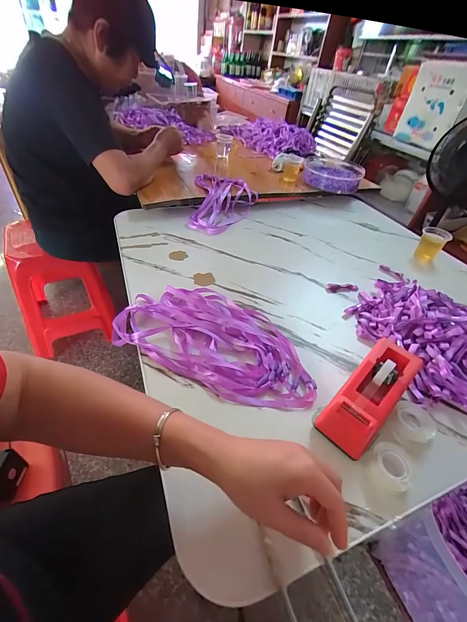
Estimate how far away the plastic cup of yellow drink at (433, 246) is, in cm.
70.0
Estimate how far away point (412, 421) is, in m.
0.348
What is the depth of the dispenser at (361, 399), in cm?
36.0
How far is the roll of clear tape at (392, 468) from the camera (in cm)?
31.6
